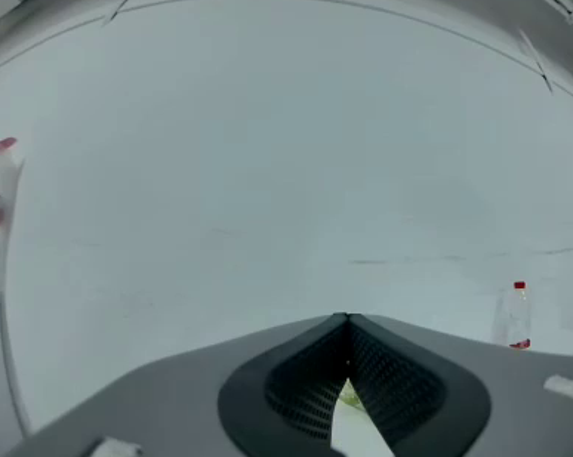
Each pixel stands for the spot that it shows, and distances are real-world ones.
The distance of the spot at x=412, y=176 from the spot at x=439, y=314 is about 0.379 metres.
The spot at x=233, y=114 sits 0.585 metres from the camera.
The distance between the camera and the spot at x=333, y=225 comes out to 0.522 metres.
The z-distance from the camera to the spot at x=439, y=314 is 0.464 metres.
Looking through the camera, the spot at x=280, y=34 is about 0.635 metres away.
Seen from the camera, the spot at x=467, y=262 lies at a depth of 0.480 metres.
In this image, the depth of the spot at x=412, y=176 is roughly 0.530 metres.
